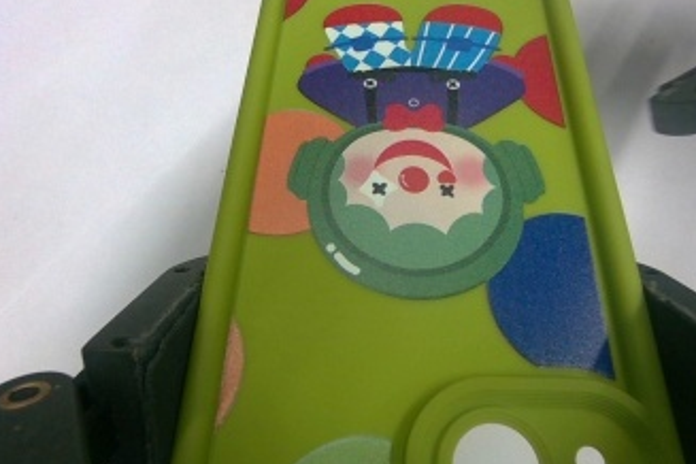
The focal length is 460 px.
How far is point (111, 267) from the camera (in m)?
0.174
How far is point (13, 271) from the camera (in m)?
0.171
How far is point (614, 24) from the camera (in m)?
0.242
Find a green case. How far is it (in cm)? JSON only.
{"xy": [426, 369], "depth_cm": 6.7}
